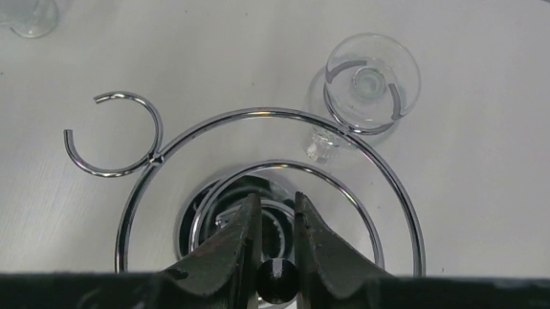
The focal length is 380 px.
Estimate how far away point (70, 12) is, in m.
0.427
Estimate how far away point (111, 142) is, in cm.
41.8
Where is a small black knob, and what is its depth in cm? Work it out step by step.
Pixel: (277, 281)
Opposite edges: (277, 258), (277, 303)
Apparent span = 303 - 258 = 45 px
Physical span ≈ 1.3 cm
Distance from the camera = focal length * physical span / apparent span = 380 * 1.3 / 45 = 11.0 cm
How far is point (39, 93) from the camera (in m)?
0.417
